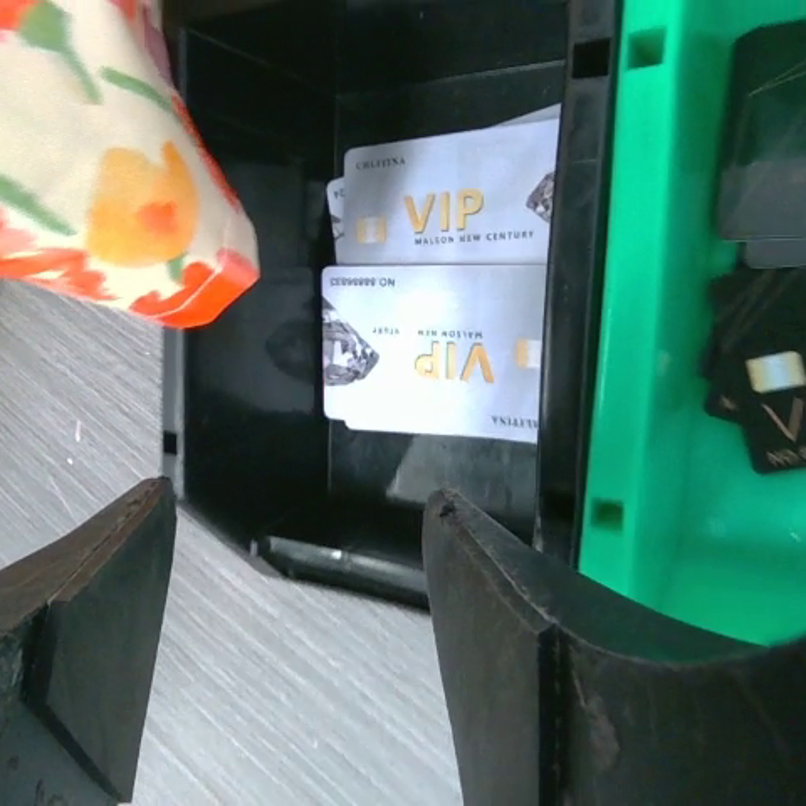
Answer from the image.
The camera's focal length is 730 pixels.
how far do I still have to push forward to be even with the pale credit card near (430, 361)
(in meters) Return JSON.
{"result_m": 0.083}

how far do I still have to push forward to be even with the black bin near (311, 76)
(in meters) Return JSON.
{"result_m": 0.154}

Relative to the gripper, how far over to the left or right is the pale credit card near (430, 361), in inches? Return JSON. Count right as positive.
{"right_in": 1.7}

